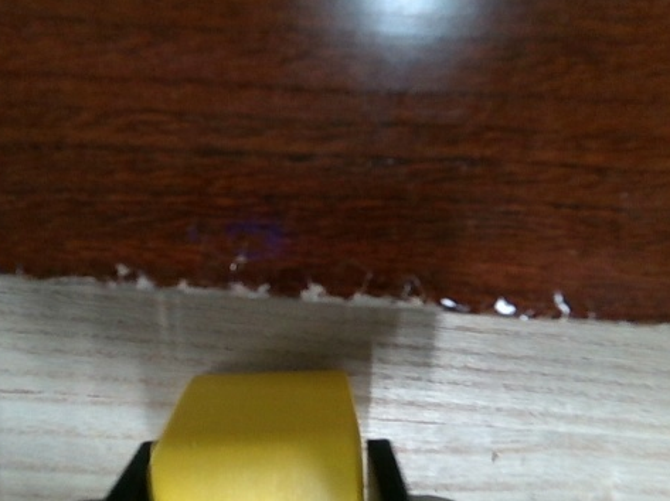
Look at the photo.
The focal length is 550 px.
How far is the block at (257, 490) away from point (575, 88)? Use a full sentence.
From the block at (257, 490) to point (575, 88) it is 10.3 cm.
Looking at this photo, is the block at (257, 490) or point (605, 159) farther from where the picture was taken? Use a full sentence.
In terms of distance to the camera, between the block at (257, 490) and point (605, 159) the larger belongs to the block at (257, 490).
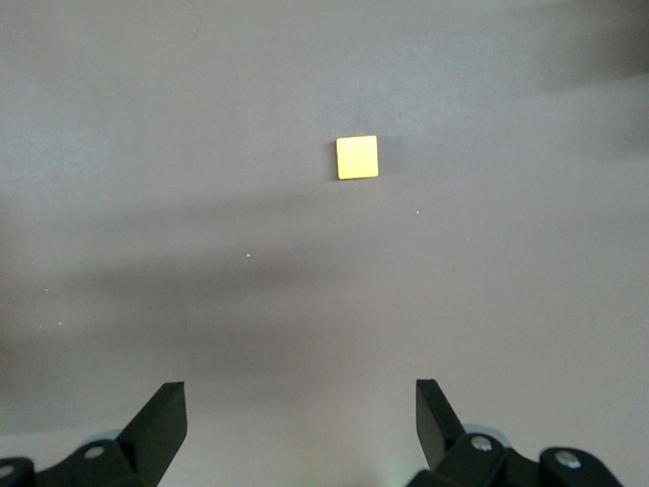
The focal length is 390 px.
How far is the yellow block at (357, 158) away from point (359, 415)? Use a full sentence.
From the yellow block at (357, 158) to point (359, 415) it is 40.4 cm.
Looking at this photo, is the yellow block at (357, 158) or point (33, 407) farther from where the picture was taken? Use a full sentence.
In terms of distance to the camera, between the yellow block at (357, 158) and point (33, 407) the larger belongs to point (33, 407).
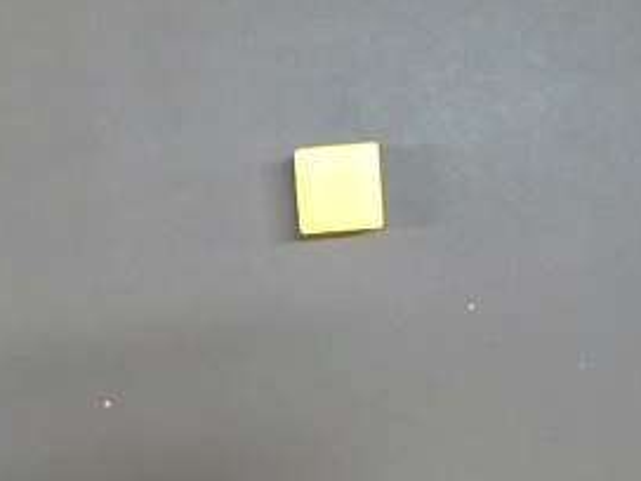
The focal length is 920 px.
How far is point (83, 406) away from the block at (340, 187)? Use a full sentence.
From point (83, 406) to the block at (340, 187) it is 22.4 cm.
